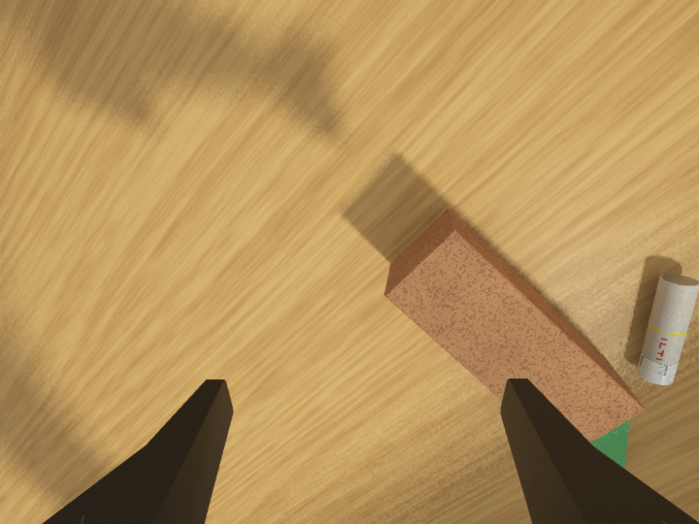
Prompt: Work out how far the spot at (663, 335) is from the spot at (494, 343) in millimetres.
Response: About 107 mm

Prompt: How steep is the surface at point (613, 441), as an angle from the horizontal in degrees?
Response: About 0 degrees

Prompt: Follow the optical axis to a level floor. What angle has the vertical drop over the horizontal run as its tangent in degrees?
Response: About 68 degrees

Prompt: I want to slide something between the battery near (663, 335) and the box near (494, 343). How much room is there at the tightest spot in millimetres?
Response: About 16 mm

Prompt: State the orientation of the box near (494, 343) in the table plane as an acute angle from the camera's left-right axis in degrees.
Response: About 41 degrees

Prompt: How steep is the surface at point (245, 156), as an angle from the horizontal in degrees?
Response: About 0 degrees

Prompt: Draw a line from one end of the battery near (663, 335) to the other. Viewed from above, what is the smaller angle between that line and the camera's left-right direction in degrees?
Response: About 89 degrees

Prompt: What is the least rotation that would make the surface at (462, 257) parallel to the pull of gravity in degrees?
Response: About 90 degrees

